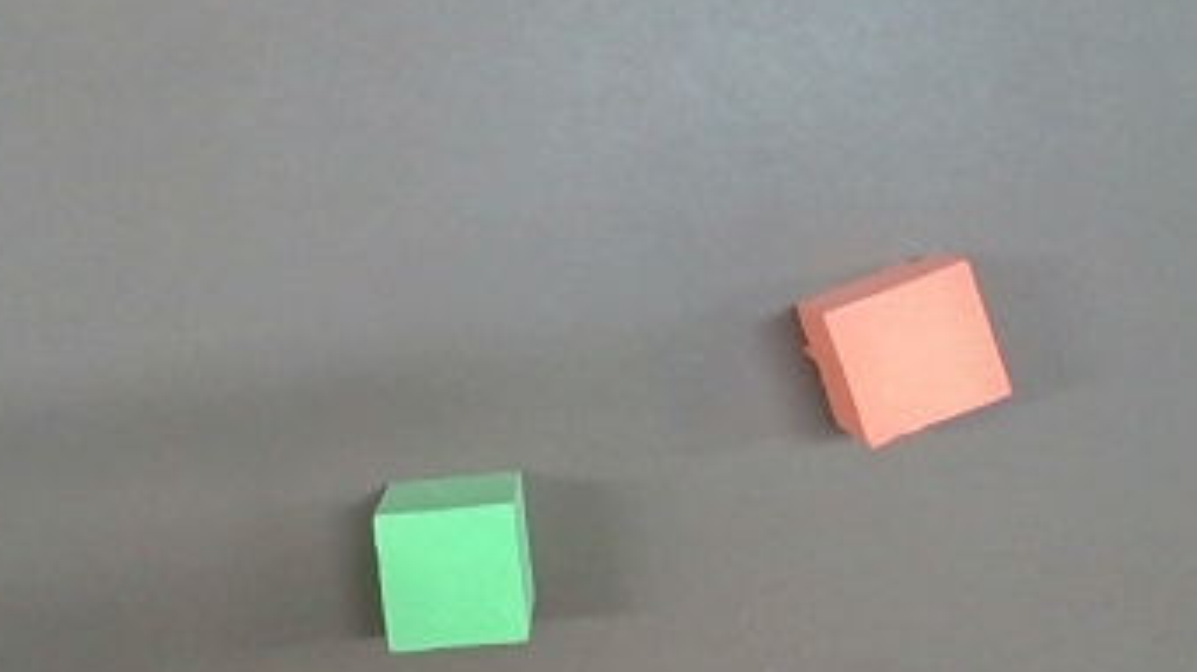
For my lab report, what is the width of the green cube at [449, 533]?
2.5 inches
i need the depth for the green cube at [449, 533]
22.0 inches
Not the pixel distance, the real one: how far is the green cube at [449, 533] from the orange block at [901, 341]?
7.8 inches
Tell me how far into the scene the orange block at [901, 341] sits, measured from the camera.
21.3 inches
